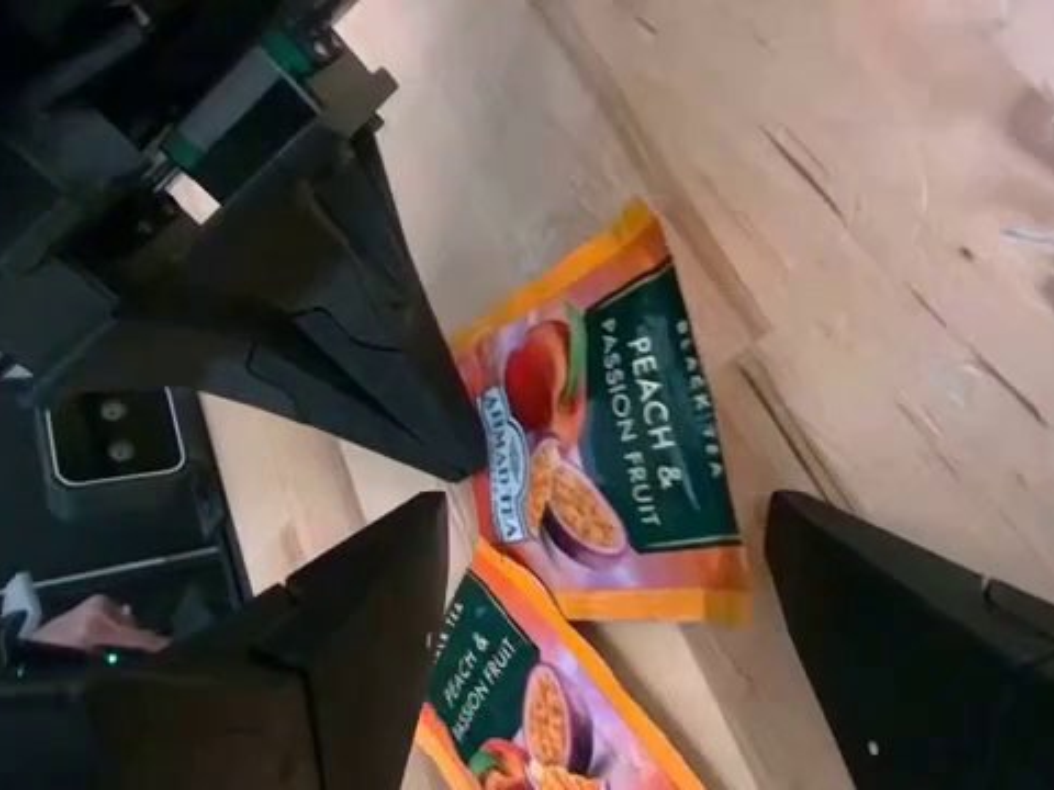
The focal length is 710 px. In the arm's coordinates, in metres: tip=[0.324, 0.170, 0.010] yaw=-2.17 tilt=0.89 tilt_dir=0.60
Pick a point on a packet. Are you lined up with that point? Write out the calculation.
Packet: at (602, 503)
Spot straight below the gripper: (690, 502)
Offset right in the image: about -0.020 m
Offset up in the image: about -0.003 m
Image right, in the arm's axes = (cos(yaw), sin(yaw)) = (cos(-2.17), sin(-2.17)) = (-0.564, -0.826)
Image up, in the arm's axes = (-sin(yaw), cos(yaw)) = (0.826, -0.564)
Move = offset right * image right + offset up * image up = -0.020 * (-0.564, -0.826) + (-0.003) * (0.826, -0.564) = (0.009, 0.018) m
Goal = tip + move = (0.324, 0.170) + (0.009, 0.018) = (0.333, 0.188) m
Length of the move = sqrt(0.009^2 + 0.018^2) = 0.02012 m
Lined up (within 0.02 m)? 0.02012 >= 0.02, so no
